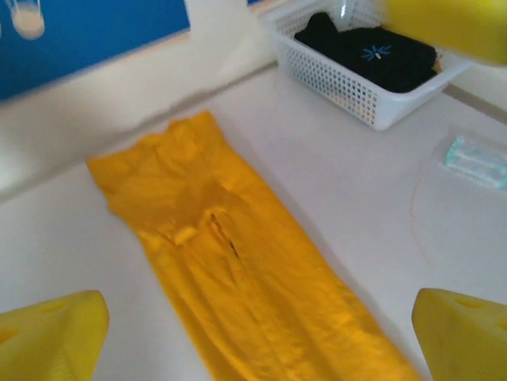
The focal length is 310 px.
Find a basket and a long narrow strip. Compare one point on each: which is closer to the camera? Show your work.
Basket: pixel (348, 91), depth ≈ 51.2 cm
Long narrow strip: pixel (238, 262), depth ≈ 41.0 cm
Comparison: 41.0 < 51.2
Closer to the camera: long narrow strip
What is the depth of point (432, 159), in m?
0.496
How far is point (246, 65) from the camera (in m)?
0.673
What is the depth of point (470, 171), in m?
0.474
